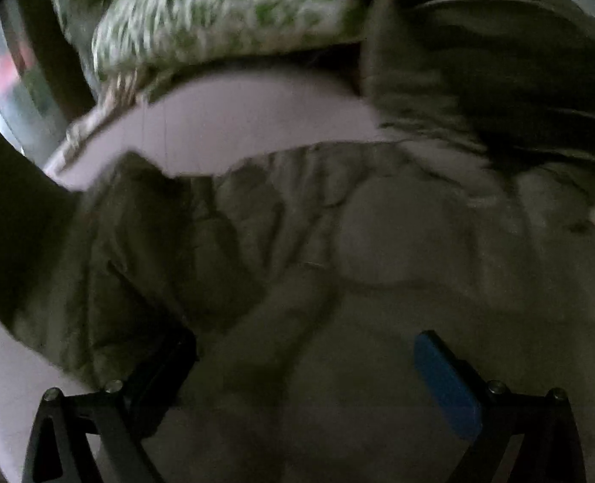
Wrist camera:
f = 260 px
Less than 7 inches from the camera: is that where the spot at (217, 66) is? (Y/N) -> N
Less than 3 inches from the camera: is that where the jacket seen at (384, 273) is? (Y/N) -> N
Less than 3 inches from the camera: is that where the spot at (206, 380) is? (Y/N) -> N
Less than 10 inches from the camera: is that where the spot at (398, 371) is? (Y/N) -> Y
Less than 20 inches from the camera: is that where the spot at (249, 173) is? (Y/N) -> Y
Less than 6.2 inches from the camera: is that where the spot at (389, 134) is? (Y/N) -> N
